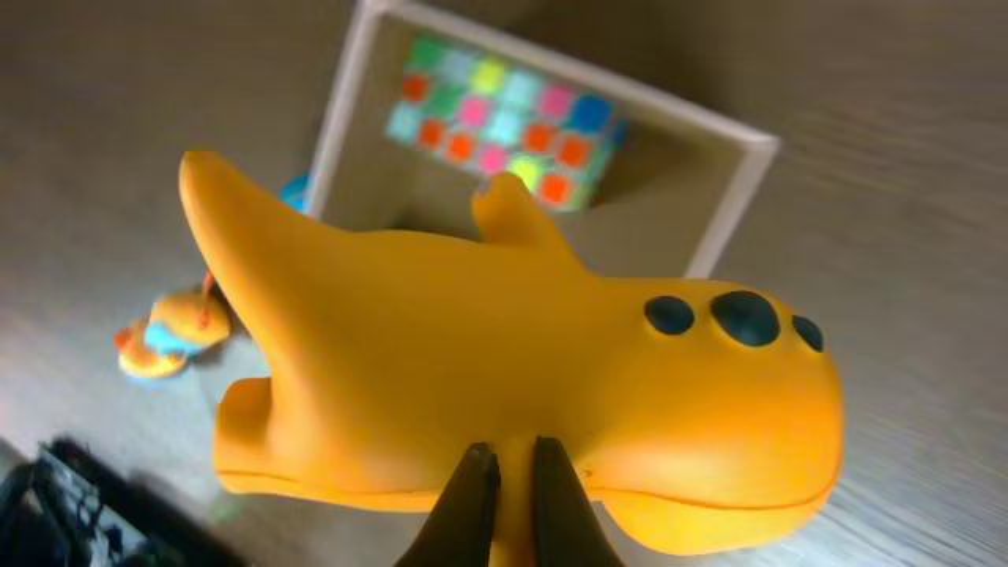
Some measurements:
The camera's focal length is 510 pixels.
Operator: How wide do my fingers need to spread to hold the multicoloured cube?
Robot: 2.3 inches
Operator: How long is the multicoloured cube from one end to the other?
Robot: Maybe 4.7 inches.
